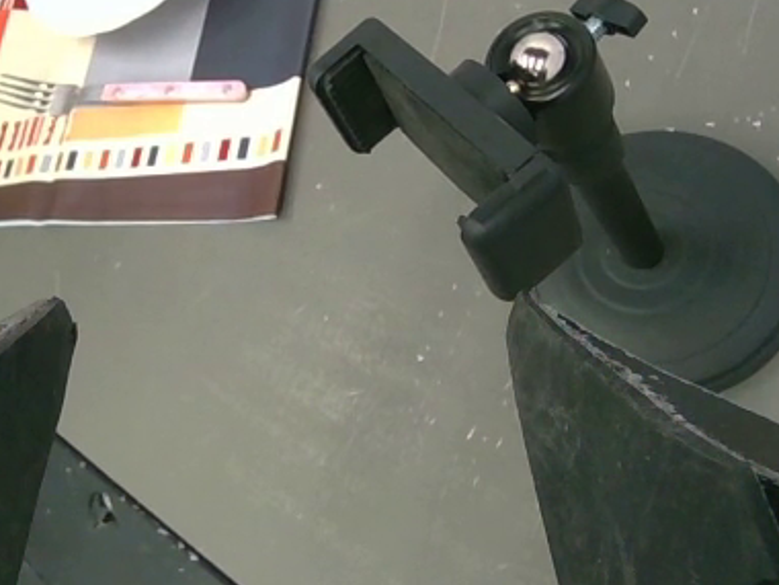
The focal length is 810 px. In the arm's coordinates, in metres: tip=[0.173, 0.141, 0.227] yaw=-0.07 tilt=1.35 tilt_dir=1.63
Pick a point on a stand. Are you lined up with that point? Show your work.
Stand: pixel (689, 269)
Going straight down, the gripper lands at: (571, 459)
Offset right in the picture ≈ 0.059 m
Offset up in the picture ≈ 0.064 m
Picture right, in the arm's axes = (cos(yaw), sin(yaw)) = (cos(-0.07), sin(-0.07)) = (0.998, -0.070)
Picture up, in the arm's axes = (-sin(yaw), cos(yaw)) = (0.070, 0.998)
Move = offset right × picture right + offset up × picture up = 0.059 × (0.998, -0.070) + 0.064 × (0.070, 0.998) = (0.063, 0.060) m
Target = tip + move = (0.173, 0.141) + (0.063, 0.060) = (0.236, 0.201) m
Length of the move = √(0.063² + 0.060²) = 0.087 m
Lined up (within 0.02 m)? 0.087 ≥ 0.02, so no
